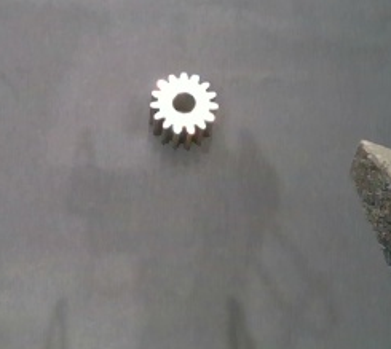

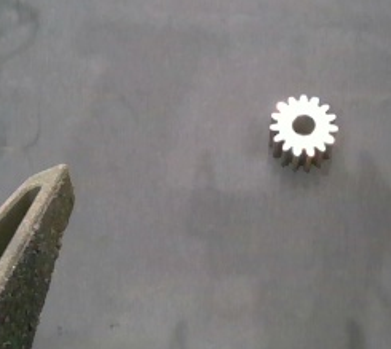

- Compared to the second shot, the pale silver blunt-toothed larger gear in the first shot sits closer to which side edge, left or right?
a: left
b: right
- a: left
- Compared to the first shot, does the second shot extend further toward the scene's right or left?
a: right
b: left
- b: left
